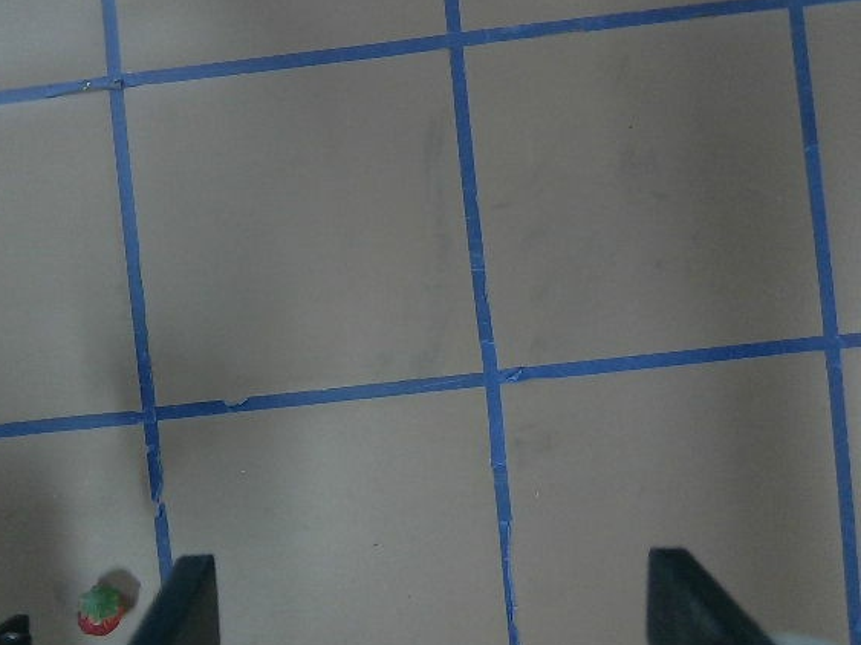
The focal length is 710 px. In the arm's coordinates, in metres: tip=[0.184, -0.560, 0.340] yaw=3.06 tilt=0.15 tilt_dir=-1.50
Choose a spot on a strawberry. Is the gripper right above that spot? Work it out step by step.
Strawberry: pixel (101, 606)
Spot straight below the gripper: (409, 419)
Gap right in the picture ≈ -0.212 m
Gap up in the picture ≈ -0.121 m
Picture right, in the arm's axes = (cos(yaw), sin(yaw)) = (cos(3.06), sin(3.06)) = (-0.997, 0.082)
Picture up, in the arm's axes = (-sin(yaw), cos(yaw)) = (-0.082, -0.997)
Move = gap right * picture right + gap up * picture up = -0.212 * (-0.997, 0.082) + (-0.121) * (-0.082, -0.997) = (0.221, 0.103) m
Target = tip + move = (0.184, -0.560) + (0.221, 0.103) = (0.405, -0.457) m
Length of the move = sqrt(0.221^2 + 0.103^2) = 0.244 m
Lined up (within 0.02 m)? 0.244 >= 0.02, so no
